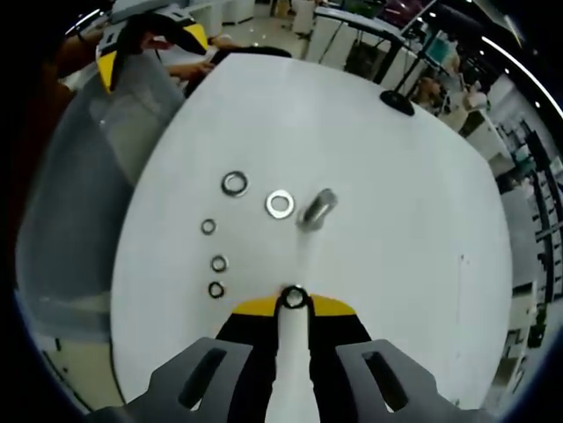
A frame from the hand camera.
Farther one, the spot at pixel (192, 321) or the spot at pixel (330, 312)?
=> The spot at pixel (192, 321).
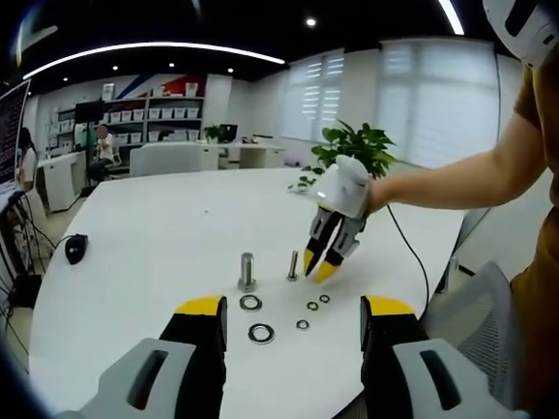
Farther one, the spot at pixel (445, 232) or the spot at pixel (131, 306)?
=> The spot at pixel (445, 232).
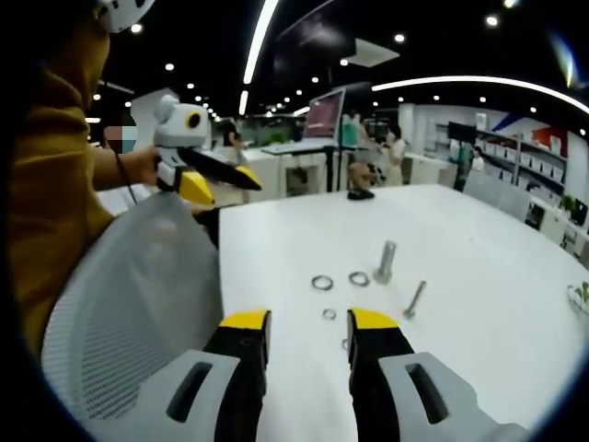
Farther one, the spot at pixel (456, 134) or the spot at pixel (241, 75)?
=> The spot at pixel (241, 75).
